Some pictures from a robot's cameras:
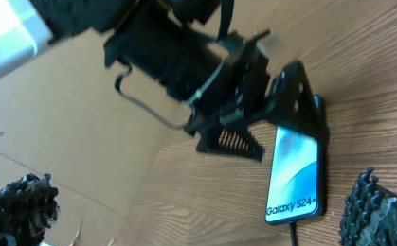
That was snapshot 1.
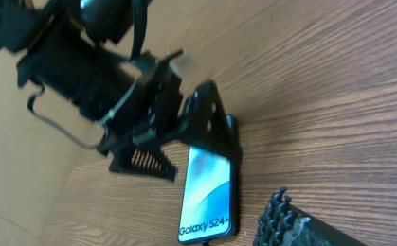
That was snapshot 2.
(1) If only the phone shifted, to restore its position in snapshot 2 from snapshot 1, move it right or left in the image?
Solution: left
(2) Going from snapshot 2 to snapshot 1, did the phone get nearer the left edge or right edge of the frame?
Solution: right edge
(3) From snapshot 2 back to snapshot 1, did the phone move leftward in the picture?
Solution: no
